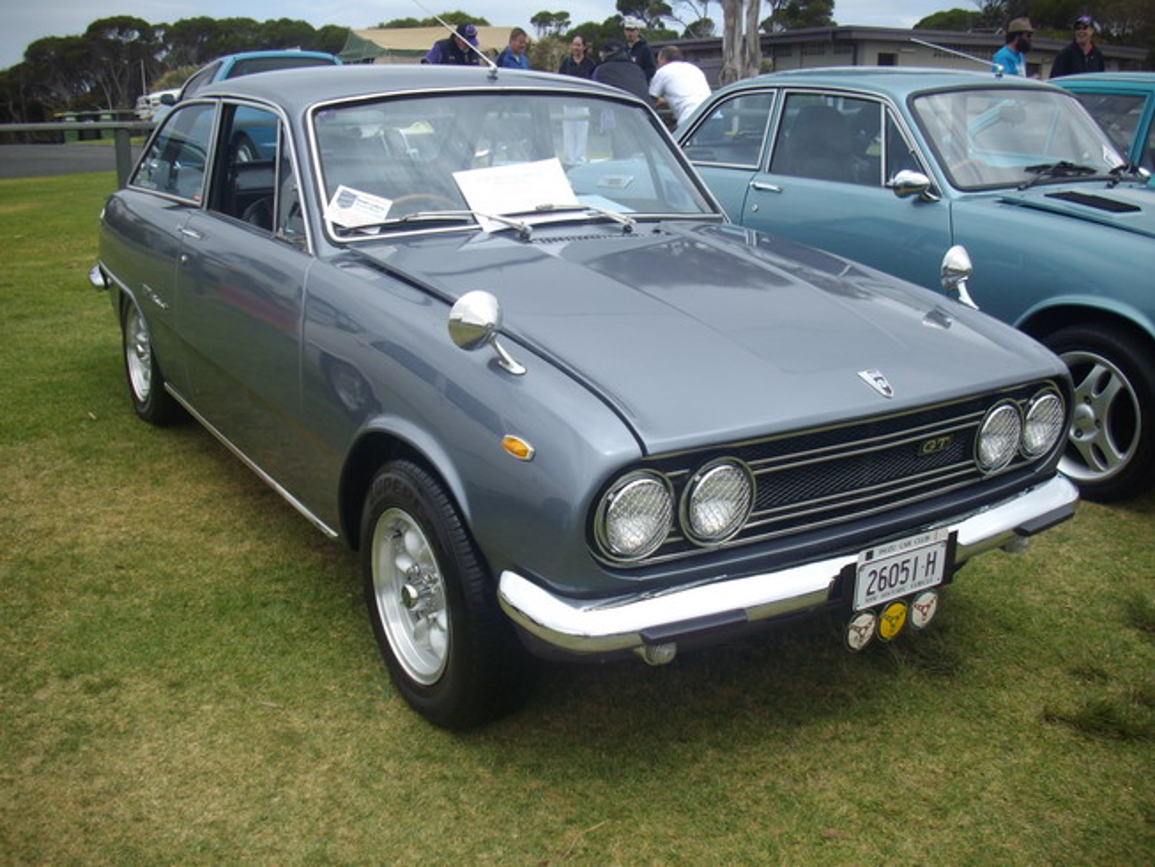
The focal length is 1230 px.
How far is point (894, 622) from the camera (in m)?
2.390
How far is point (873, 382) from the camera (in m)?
2.339
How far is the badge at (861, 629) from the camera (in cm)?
235.2
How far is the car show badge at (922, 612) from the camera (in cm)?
243.9
